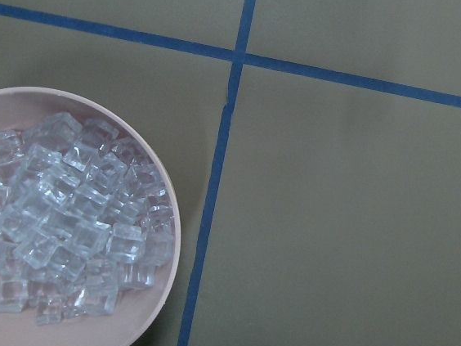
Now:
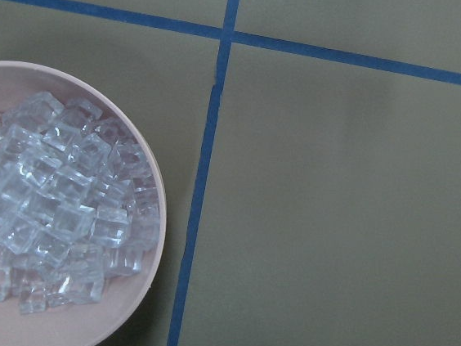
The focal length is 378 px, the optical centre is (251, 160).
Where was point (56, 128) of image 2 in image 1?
[76, 148]
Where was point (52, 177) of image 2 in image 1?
[71, 196]
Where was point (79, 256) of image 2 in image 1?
[95, 270]
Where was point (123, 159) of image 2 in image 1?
[139, 179]
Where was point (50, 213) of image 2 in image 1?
[68, 229]
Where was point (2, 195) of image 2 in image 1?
[22, 211]
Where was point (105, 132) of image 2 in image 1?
[121, 153]
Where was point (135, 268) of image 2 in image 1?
[148, 283]
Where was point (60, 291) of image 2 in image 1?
[75, 304]
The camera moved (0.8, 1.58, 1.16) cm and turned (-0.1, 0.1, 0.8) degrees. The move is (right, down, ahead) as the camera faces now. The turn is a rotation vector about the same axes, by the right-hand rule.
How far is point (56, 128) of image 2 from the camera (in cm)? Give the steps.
In image 1: (76, 148)
Lens distortion: small
Corrected for the turn = (76, 148) rotated by (0.1, -0.1, -0.8) degrees = (75, 150)
Shift in y = 150 - 128 = 22 px
Pixels from centre = 150 - 160 = -10 px
Depth = (focal length * move down - pixels from centre * move ahead) / shift = (378 * 1.58 - (-10) * 1.16) / 22 = (597.24 - (-11.6)) / 22 = 608.84 / 22 = 27.7 cm
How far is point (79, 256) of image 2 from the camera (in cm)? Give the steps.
In image 1: (95, 270)
Lens distortion: small
Corrected for the turn = (95, 270) rotated by (0.1, -0.1, -0.8) degrees = (96, 272)
Shift in x = 96 - 79 = 17 px
Pixels from centre = 96 - 251 = -155 px
Depth = (focal length * move right - pixels from centre * move ahead) / shift = (378 * 0.8 - (-155) * 1.16) / 17 = (302.4 - (-179.8)) / 17 = 482.2 / 17 = 28.4 cm
